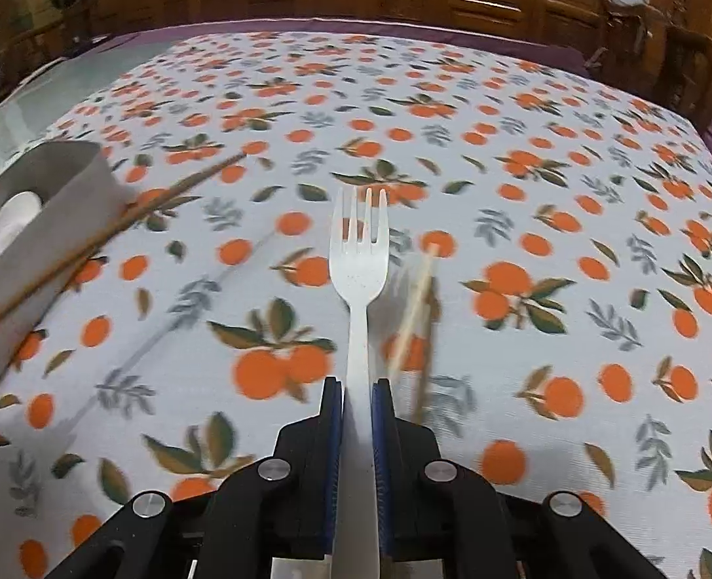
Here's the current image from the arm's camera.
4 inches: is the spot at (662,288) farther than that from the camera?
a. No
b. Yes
b. Yes
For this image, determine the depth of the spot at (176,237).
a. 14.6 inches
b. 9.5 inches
b. 9.5 inches
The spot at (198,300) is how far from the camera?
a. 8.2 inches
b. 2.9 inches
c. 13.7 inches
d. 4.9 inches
a. 8.2 inches
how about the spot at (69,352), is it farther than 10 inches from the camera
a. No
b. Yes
a. No
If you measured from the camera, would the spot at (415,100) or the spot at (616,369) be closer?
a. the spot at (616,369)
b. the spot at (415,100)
a. the spot at (616,369)
